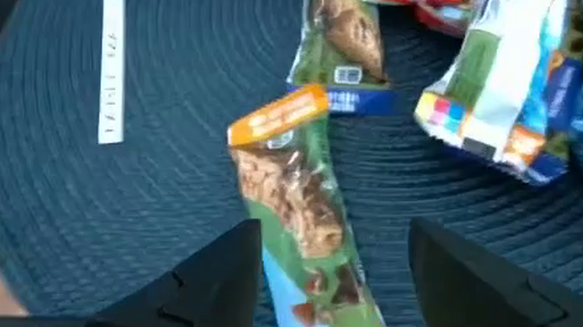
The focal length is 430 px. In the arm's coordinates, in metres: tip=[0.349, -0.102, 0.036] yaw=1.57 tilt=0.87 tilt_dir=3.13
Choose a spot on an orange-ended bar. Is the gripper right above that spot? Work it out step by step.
Orange-ended bar: at (309, 254)
Spot straight below the gripper: (332, 263)
Gap right in the image: about -0.006 m
Gap up in the image: about 0.003 m
Image right, in the arm's axes = (cos(yaw), sin(yaw)) = (cos(1.57), sin(1.57)) = (0.001, 1.000)
Image up, in the arm's axes = (-sin(yaw), cos(yaw)) = (-1.000, 0.001)
Move = gap right * image right + gap up * image up = -0.006 * (0.001, 1.000) + 0.003 * (-1.000, 0.001) = (-0.003, -0.006) m
Target = tip + move = (0.349, -0.102) + (-0.003, -0.006) = (0.346, -0.108) m
Distance to move = sqrt((-0.003)^2 + (-0.006)^2) = 0.007 m
Lined up (within 0.02 m)? 0.007 < 0.02, so yes
